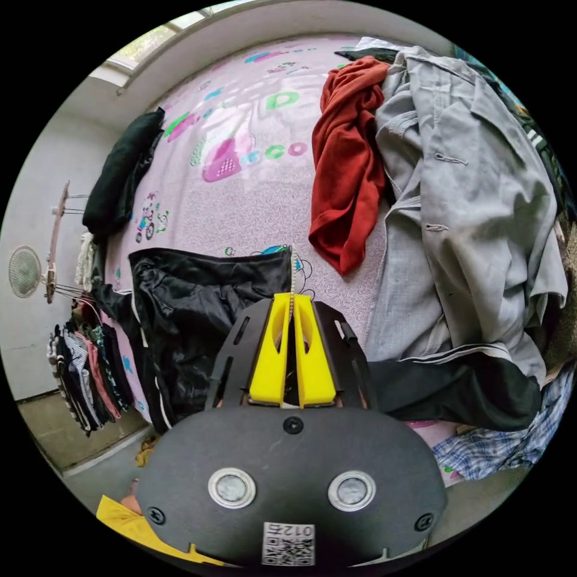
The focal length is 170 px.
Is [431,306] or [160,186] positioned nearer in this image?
[431,306]

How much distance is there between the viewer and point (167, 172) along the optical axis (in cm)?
36.1

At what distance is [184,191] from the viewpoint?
13.14 inches

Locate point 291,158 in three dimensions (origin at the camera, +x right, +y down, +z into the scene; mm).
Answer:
(2, -250, 258)

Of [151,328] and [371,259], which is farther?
[151,328]

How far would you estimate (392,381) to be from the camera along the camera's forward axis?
0.624ft

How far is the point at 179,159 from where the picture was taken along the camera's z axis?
0.345m

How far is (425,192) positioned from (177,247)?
0.467 m

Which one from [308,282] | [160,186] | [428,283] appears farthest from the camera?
[160,186]

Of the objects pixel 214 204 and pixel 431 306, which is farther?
pixel 214 204

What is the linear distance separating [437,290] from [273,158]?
1.157 ft

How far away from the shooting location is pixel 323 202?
0.678 feet

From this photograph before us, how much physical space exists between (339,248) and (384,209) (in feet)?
0.325

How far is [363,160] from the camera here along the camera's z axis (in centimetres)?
17.5

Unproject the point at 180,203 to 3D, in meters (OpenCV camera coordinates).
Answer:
(-0.275, -0.225, 0.337)

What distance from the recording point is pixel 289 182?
261mm

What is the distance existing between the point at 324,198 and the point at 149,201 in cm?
56.4

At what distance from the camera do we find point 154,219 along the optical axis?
375 mm

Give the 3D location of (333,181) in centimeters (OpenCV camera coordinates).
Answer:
(5.7, -14.8, 19.1)

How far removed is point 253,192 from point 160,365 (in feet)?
1.572

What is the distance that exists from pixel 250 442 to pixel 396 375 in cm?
23.0

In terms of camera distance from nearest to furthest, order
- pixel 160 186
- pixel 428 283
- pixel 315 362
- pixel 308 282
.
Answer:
pixel 315 362, pixel 428 283, pixel 308 282, pixel 160 186

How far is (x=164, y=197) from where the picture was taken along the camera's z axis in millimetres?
360
